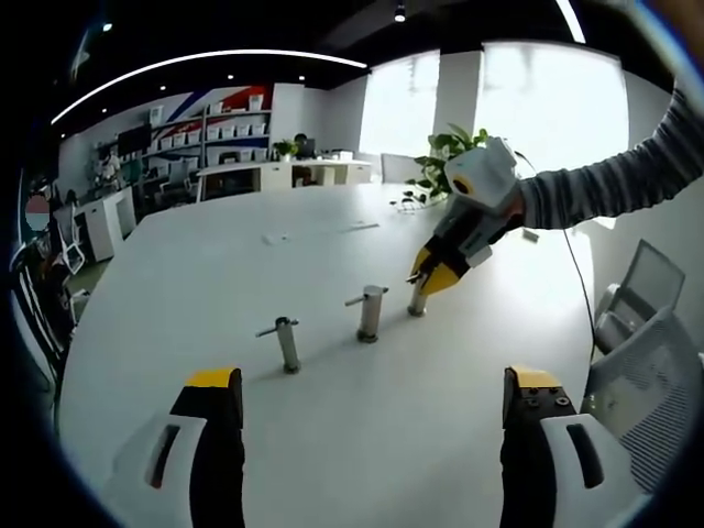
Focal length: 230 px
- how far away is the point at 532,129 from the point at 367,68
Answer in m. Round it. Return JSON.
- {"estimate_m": 3.42}
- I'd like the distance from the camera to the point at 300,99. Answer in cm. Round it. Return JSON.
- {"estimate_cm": 414}
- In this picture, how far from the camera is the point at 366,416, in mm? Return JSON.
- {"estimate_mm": 175}
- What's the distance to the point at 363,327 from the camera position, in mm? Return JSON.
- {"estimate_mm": 250}
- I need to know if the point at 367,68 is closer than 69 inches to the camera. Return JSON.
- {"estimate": false}
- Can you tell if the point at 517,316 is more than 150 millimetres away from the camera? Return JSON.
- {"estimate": true}
